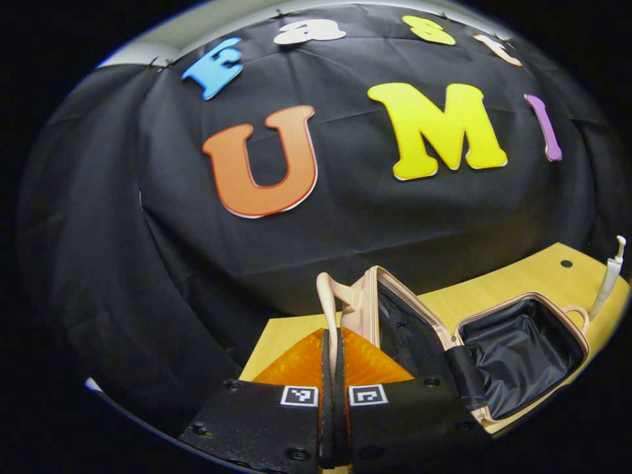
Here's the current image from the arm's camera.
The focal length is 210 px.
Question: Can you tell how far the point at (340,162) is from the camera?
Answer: 42.2 centimeters.

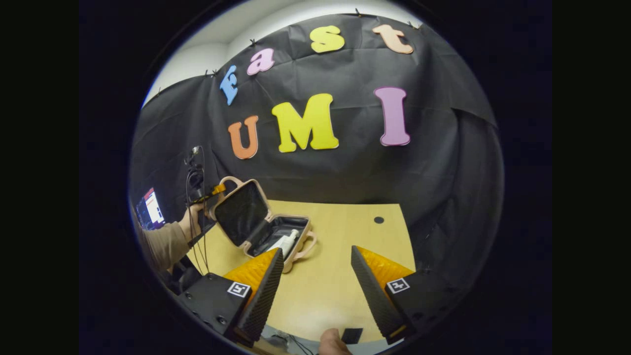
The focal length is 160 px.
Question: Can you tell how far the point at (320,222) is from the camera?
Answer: 84.3 centimeters.

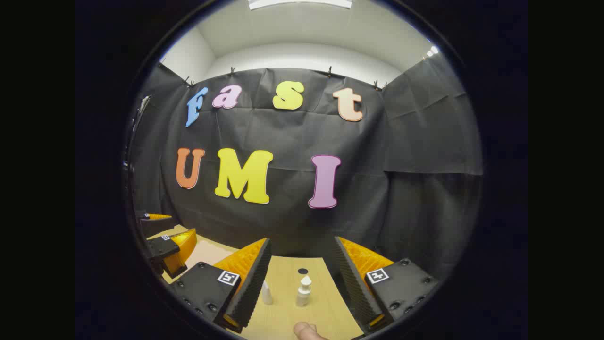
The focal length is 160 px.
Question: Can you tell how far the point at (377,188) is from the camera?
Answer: 85.7 centimeters.

